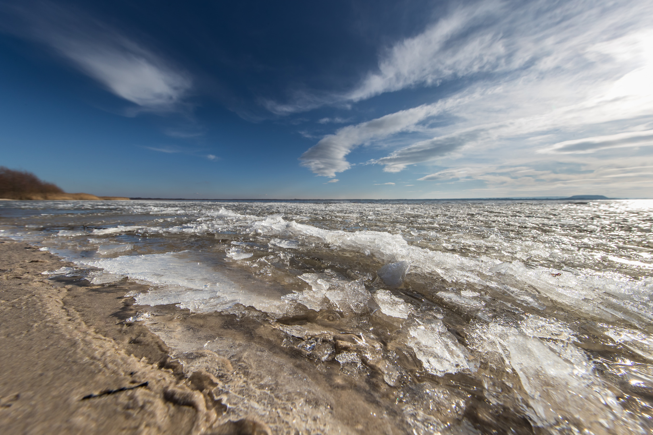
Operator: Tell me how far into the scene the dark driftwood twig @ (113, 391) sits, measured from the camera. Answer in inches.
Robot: Maybe 23.4in.
